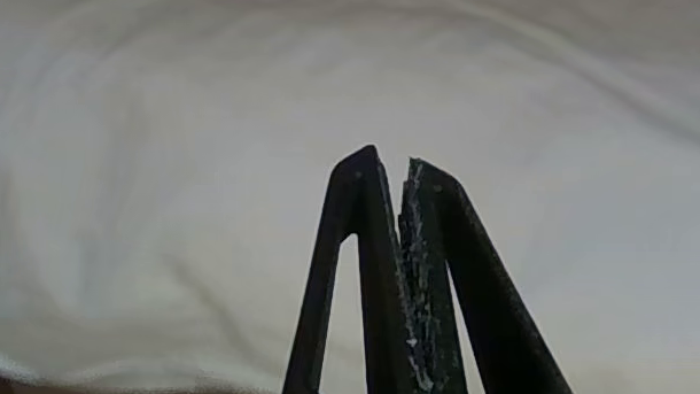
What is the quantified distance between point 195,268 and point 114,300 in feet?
0.214

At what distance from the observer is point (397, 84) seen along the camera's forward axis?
1.659 ft

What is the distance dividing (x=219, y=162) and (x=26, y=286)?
0.166 meters

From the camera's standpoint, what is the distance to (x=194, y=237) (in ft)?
1.611

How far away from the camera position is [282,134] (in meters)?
0.488

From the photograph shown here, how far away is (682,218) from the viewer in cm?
48.8

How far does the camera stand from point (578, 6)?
57.6 centimetres

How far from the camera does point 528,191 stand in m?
0.492

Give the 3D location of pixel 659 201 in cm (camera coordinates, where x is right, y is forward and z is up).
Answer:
(20.4, 48.9, -0.3)

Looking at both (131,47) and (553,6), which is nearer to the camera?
(131,47)

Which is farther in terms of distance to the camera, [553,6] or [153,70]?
[553,6]

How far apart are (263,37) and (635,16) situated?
285 millimetres

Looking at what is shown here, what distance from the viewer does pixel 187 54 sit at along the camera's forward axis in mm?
508

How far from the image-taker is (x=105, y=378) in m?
0.585

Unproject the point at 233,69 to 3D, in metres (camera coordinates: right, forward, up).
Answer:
(-0.079, 0.503, 0.086)

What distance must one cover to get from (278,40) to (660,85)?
0.881 feet

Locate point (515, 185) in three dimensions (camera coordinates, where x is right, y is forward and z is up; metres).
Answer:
(0.110, 0.492, 0.007)

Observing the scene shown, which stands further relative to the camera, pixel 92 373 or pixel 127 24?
pixel 92 373

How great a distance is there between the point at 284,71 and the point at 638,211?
0.254m

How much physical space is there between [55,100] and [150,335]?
178mm

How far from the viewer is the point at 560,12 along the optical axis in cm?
56.9
